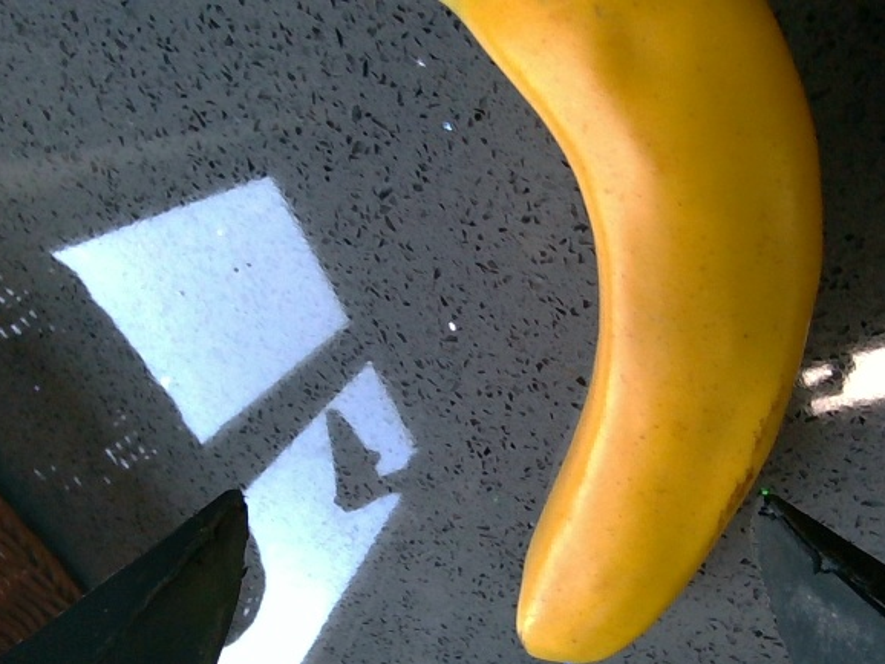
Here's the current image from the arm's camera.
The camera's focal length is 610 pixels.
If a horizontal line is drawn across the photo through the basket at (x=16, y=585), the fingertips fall above it.
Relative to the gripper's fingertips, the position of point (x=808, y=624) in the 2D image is lower.
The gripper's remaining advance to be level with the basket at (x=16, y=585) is 10.4 cm.
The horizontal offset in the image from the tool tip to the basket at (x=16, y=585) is 19.7 cm to the left.
